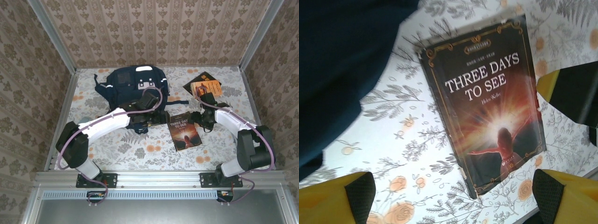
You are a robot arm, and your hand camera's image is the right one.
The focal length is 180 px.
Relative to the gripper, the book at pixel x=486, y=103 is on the right.
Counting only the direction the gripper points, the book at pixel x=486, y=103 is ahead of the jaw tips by one hundred forty-five millimetres.
